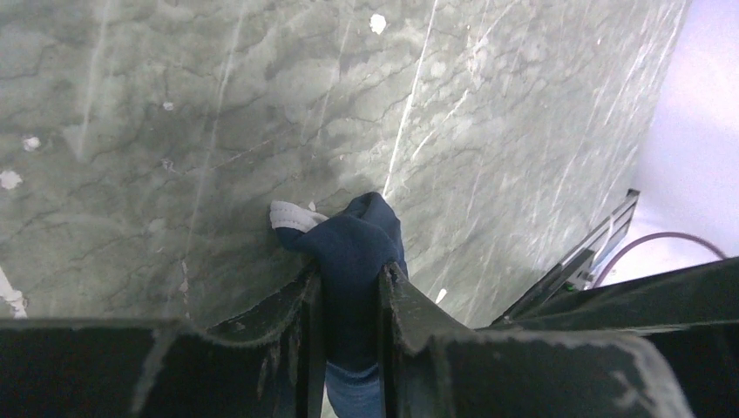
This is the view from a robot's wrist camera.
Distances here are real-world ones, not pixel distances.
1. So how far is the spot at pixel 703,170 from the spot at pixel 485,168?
463 millimeters
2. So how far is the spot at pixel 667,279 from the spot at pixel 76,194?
186 millimeters
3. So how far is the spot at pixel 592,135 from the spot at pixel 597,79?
54 millimeters
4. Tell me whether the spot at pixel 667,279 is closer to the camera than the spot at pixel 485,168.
Yes
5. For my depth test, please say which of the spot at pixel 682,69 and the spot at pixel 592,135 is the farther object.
The spot at pixel 682,69
